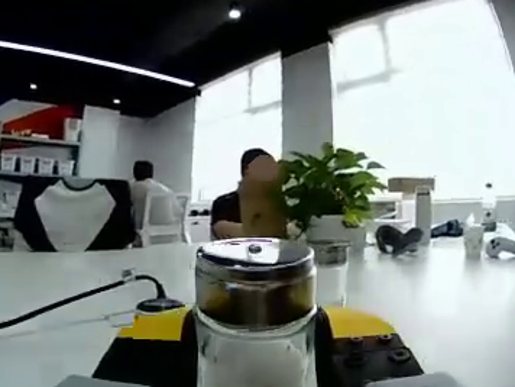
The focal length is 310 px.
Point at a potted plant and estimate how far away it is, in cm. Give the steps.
Pixel: (330, 184)
Edge pixels: (284, 188), (371, 195)
Span in the image = sqrt((371 - 284)^2 + (195 - 188)^2) = 87 px
Actual span: about 29.2 cm
Distance = focal length * actual span / span in the image = 310 * 29.2 / 87 = 104.0 cm
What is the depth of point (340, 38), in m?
2.816
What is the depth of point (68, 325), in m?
0.311
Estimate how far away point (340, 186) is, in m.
0.938
